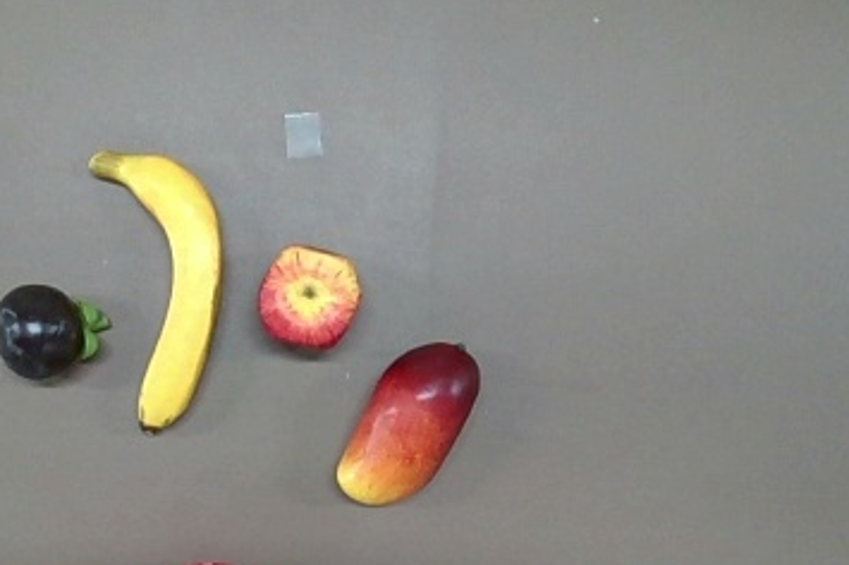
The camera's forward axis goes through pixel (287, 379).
**Question:** Tell me the x, y and z of the apple as seen from the camera, in inches, with x right, y down, z forward.
**Answer:** [0.6, -2.1, 22.9]

**Question:** pos of the banana relative to cam, x right, y down, z forward, in inches
**Answer:** [-2.6, -2.4, 23.9]

